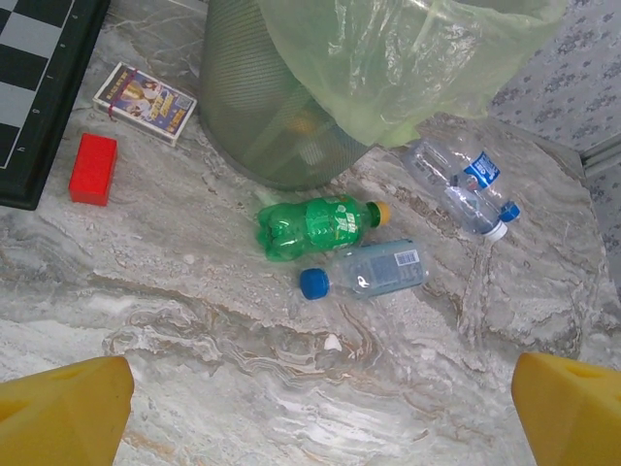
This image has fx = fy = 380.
(1) How far away from the viewer does the green bottle sit? No need to be exact. Reply in plain English. Not visible? Then just say "none".
Solution: 40 centimetres or so.
(2) At which pixel can you see the small card box, and how far away, in cm? Not visible? Then just say "none".
Solution: x=146, y=89, 41 centimetres
(3) Where in the image can you see a red block? Not visible? Then just say "none".
Solution: x=93, y=169
(4) Point to a blue cap, then give the depth in cm. Not visible? Then just say "none".
Solution: x=314, y=283, 39 centimetres
